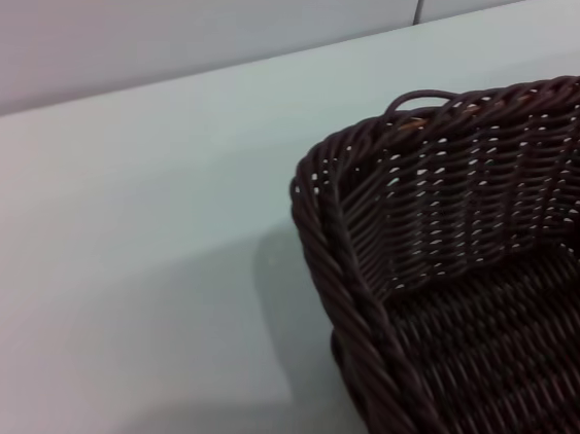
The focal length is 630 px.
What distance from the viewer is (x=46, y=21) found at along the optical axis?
411 millimetres

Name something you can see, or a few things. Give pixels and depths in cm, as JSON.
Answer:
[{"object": "brown basket", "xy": [457, 218], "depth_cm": 35.1}]

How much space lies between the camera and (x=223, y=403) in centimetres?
32.6

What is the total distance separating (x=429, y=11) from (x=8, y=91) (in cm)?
33.2

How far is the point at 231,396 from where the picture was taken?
1.078ft

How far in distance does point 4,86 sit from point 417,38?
1.039 ft

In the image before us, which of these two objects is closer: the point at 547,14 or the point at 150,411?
the point at 150,411

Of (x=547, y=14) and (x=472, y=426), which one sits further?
(x=547, y=14)

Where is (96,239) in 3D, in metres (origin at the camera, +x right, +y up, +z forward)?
(-0.119, -0.014, 0.388)

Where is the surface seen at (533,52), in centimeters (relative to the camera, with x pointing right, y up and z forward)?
(19.4, 13.1, 50.2)

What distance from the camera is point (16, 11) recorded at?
39.8cm

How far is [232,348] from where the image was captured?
1.131 ft

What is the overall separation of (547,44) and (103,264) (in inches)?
15.11

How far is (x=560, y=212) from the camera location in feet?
1.265

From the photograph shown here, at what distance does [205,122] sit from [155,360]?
185 mm

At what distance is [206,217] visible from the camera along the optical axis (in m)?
0.399

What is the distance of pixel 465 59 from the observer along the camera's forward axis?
0.497 m
